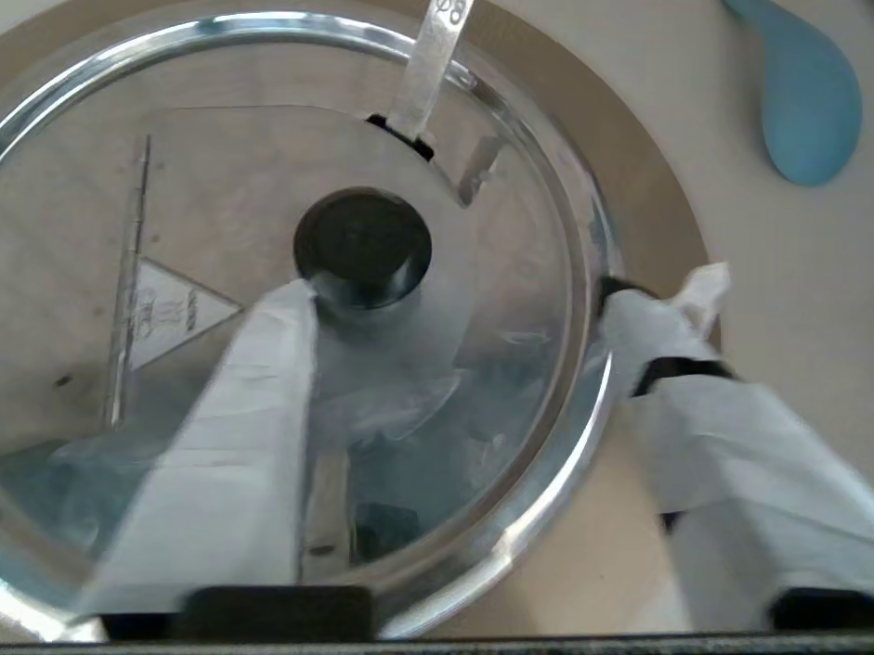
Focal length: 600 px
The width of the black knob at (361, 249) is 4.4cm.
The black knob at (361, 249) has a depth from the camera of 19.3cm.
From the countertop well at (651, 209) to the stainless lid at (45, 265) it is 22.3cm.
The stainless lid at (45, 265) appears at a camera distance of 20.6cm.
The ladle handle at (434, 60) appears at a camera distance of 21.6cm.
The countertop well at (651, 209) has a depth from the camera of 23.3cm.
